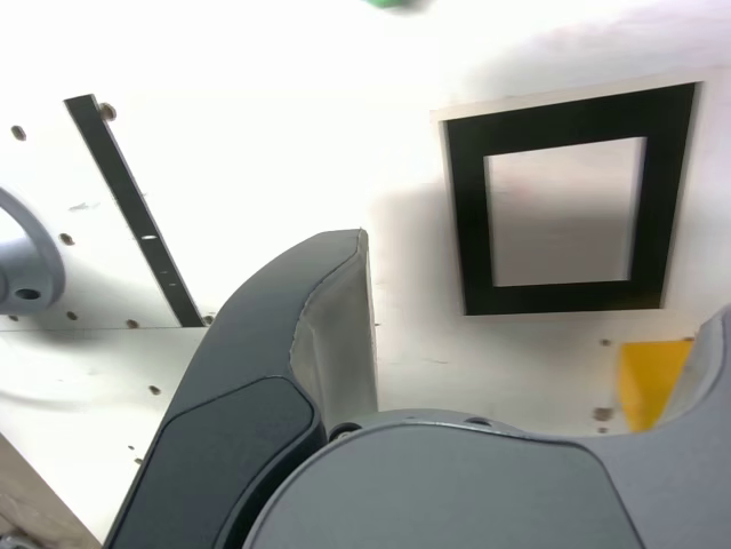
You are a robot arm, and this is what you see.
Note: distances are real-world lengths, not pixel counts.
**Give an estimate of the distance between the point at (23, 300) and the point at (597, 36). Answer in a sentence.**
As the crow flies, the point at (23, 300) to the point at (597, 36) is 0.357 metres.

**Between the point at (241, 104) and the point at (548, 299), what's the distance? Answer in a sentence.**
Going straight from the point at (241, 104) to the point at (548, 299) covers 0.181 metres.

**Who is nearer to the camera, the point at (628, 399) or the point at (233, 272)? Answer in a sentence.**
Of the point at (628, 399) and the point at (233, 272), the camera is closer to the point at (628, 399).

**Range to the point at (23, 300)? Answer in a sentence.**
The camera sees the point at (23, 300) at a depth of 0.295 metres.

**For the point at (241, 104) and the point at (687, 158), whose distance to the camera is larger? Answer in a sentence.**
Of the two, the point at (241, 104) and the point at (687, 158), the farther is the point at (241, 104).

